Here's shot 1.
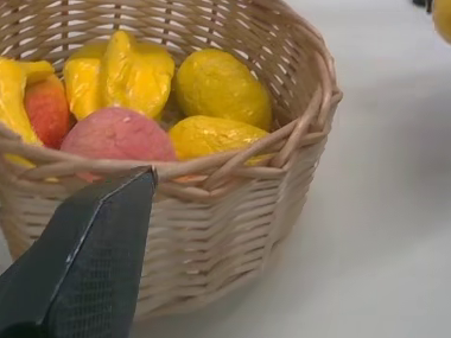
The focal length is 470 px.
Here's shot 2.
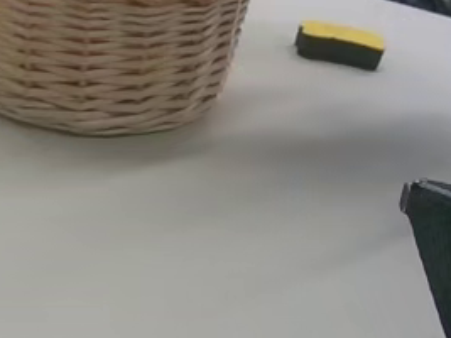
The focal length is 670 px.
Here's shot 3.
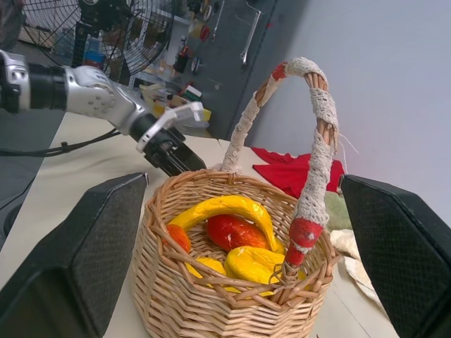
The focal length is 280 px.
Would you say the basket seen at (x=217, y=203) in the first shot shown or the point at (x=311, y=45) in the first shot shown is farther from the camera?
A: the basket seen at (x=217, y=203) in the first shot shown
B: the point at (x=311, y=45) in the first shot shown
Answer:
B
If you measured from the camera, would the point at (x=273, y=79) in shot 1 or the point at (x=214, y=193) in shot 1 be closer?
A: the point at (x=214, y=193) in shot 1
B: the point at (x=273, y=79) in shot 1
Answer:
A
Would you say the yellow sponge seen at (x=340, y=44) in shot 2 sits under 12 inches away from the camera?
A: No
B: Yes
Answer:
A
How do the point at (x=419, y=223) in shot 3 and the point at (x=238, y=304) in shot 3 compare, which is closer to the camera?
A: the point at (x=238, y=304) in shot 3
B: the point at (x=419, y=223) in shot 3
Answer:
B
